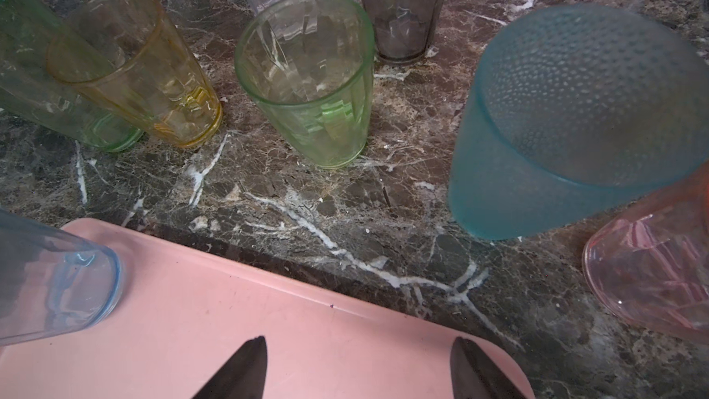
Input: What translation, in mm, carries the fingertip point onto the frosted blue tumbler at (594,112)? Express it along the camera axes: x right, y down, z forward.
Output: (122, -93, 40)
